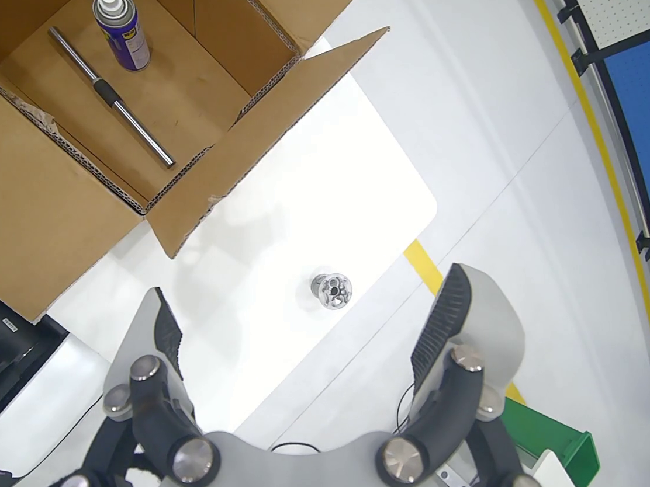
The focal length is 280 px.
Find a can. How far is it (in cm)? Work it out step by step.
Location: (120, 28)
Opposite edges: (105, 36), (139, 19)
Span in pixels = sqrt((139 - 105)^2 + (36 - 19)^2) = 38 px
Physical span: about 4.2 cm
Distance = focal length * physical span / span in pixels = 280 * 4.2 / 38 = 30.9 cm
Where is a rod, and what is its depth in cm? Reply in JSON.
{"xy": [111, 97], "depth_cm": 35.9}
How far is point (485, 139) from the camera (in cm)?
140.6
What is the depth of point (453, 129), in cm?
133.3
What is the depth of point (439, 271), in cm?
134.2
